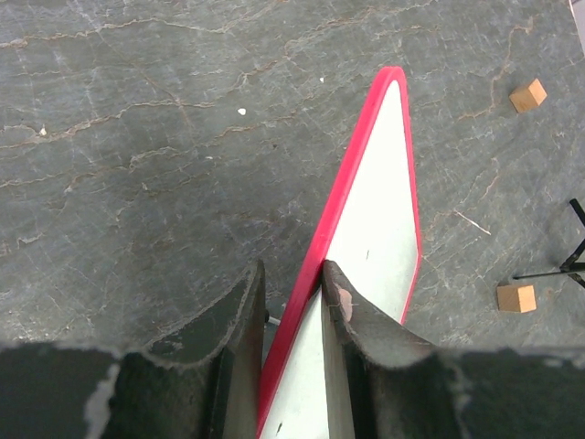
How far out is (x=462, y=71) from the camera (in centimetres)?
50.3

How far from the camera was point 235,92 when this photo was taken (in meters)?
0.359

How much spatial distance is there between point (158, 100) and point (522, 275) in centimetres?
48.1

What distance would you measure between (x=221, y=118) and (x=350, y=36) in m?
0.183

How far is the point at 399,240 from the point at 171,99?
21.9 centimetres

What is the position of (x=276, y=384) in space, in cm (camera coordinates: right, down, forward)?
(-0.5, 5.4, 12.9)

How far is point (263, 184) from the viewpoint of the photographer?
361mm

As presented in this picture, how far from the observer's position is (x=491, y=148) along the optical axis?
1.678ft

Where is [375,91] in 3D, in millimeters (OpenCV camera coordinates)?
(34, -53, 164)

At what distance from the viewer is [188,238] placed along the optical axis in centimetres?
32.5

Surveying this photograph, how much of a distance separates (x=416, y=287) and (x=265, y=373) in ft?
1.082

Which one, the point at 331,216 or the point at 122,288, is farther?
the point at 122,288

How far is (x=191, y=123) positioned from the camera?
337 mm

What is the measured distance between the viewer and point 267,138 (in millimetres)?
368

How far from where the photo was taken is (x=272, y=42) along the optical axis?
15.07 inches

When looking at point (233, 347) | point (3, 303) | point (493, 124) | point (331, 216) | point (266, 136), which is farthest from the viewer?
point (493, 124)

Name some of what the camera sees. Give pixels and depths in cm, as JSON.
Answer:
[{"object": "cubes", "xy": [515, 297], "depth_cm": 46.2}, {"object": "board", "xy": [375, 210], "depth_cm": 19.1}]

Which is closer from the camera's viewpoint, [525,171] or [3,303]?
[3,303]
